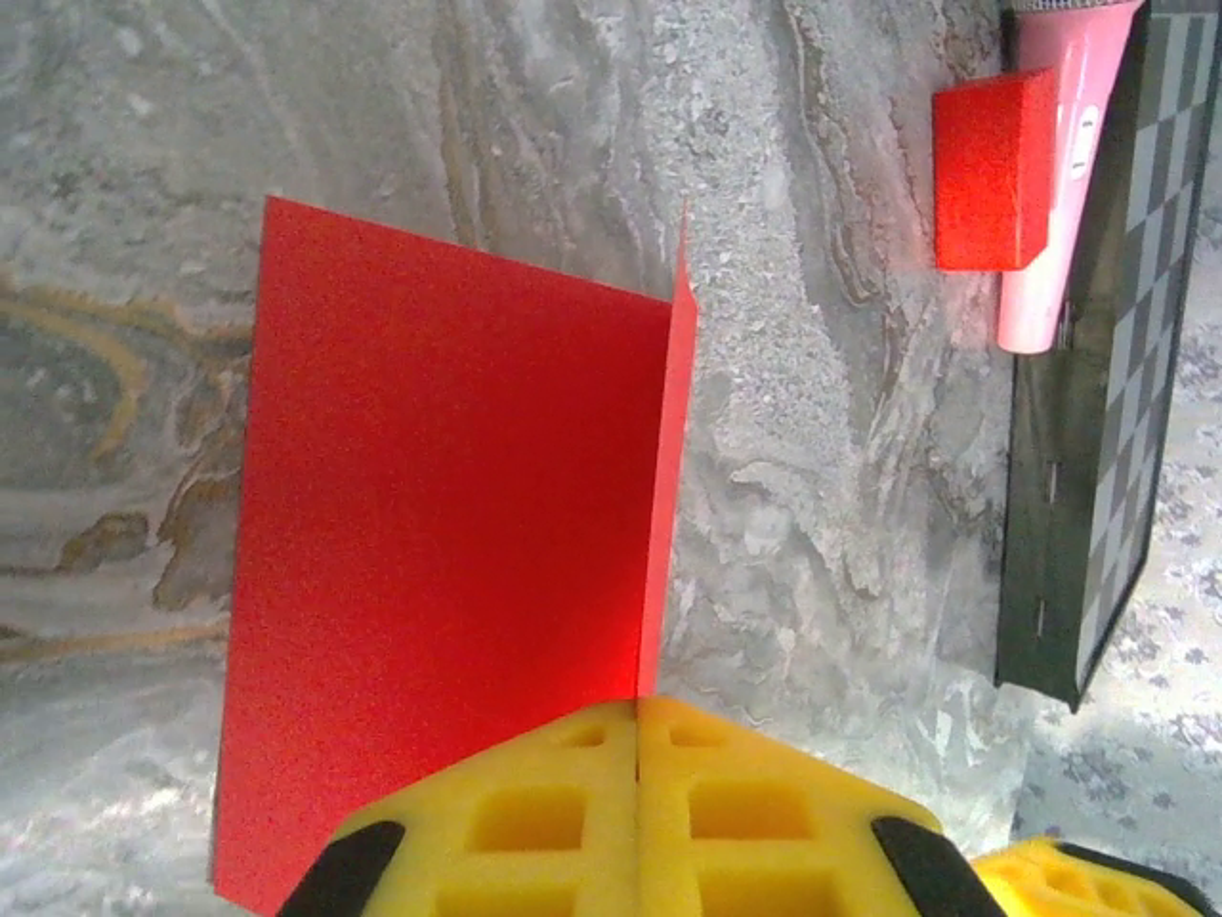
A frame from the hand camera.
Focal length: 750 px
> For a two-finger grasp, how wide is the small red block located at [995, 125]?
1.6 inches
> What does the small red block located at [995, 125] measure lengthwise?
2.4 inches
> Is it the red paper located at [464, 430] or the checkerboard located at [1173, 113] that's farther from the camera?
the checkerboard
